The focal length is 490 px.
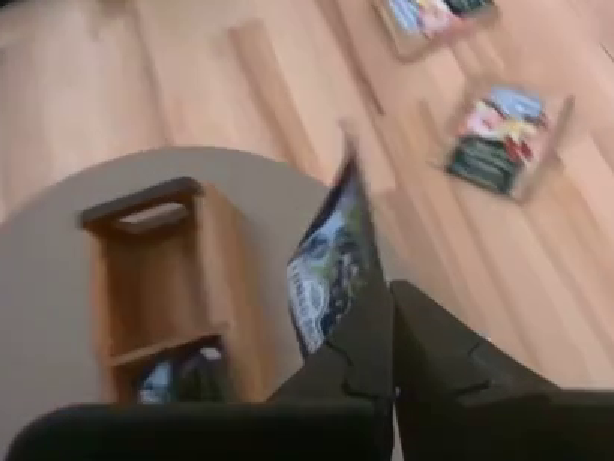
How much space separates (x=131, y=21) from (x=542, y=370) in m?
0.396

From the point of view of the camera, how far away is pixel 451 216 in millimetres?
289

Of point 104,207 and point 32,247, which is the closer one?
point 104,207

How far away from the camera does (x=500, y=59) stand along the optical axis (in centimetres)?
31.3

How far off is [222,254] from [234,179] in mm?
83

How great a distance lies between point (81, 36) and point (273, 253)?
0.865 ft

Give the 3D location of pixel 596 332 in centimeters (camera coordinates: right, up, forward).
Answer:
(15.5, -5.5, 25.0)

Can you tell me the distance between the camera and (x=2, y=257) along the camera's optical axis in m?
0.361

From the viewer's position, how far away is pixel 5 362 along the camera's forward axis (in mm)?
333

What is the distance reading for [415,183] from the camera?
301 millimetres

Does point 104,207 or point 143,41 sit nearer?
point 104,207

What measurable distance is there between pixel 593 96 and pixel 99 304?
31.7 centimetres

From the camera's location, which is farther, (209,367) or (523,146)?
(523,146)

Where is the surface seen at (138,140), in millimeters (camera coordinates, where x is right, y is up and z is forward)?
(-122, 66, 365)

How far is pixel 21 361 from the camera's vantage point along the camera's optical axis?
33.1cm

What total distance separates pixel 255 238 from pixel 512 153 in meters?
0.168

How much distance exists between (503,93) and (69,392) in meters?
0.330

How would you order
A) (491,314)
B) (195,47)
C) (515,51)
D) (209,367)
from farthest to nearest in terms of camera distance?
(195,47) > (515,51) > (491,314) > (209,367)

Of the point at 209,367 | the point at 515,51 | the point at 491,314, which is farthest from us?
the point at 515,51

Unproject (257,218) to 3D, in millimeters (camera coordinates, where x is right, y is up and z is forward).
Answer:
(-31, 8, 320)

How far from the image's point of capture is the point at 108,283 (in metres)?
0.283

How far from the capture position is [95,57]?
403 mm

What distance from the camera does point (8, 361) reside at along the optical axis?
1.093ft
